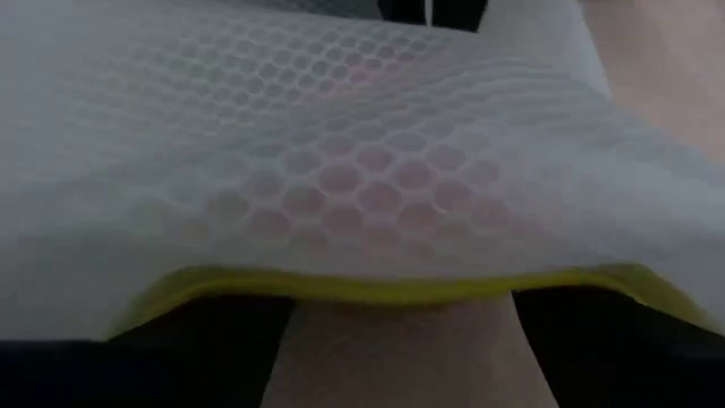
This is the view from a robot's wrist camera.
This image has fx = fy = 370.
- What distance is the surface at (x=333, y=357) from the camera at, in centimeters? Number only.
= 11.3
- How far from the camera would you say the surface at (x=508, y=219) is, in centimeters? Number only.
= 9.0
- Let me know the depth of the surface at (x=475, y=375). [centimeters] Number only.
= 11.7
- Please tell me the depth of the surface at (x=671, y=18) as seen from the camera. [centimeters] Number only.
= 17.7
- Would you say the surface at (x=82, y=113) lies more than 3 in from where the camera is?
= Yes.
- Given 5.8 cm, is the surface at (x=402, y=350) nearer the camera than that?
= No.
